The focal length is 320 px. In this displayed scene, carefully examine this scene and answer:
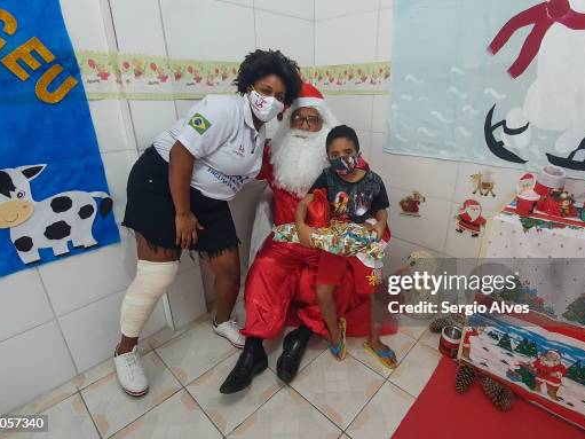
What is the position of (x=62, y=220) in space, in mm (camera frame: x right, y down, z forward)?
(-780, 4, 1136)

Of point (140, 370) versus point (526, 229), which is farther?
point (140, 370)

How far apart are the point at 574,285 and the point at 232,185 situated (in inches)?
46.1

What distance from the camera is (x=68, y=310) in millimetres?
1231

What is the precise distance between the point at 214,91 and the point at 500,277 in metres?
1.36

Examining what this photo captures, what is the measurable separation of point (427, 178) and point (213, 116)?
1.01m

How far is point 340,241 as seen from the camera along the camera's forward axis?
3.57ft

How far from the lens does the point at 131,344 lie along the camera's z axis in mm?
1258

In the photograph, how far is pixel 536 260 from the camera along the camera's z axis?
96cm

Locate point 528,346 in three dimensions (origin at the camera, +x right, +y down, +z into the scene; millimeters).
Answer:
(800, 430, 1031)

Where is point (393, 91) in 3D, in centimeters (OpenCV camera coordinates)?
(48, -60, 147)

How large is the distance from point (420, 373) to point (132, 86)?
154cm

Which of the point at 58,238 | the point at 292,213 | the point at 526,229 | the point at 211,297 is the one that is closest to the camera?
the point at 526,229

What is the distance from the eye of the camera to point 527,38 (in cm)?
106

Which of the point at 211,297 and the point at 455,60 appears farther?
the point at 211,297

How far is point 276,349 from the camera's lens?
1.42 m

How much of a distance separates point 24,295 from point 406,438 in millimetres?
1362

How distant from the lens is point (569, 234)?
88 centimetres

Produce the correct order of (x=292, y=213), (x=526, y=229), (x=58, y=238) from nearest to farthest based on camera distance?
1. (x=526, y=229)
2. (x=58, y=238)
3. (x=292, y=213)

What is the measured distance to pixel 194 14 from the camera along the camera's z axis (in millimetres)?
1277

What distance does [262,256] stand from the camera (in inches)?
55.1

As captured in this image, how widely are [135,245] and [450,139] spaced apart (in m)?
1.40
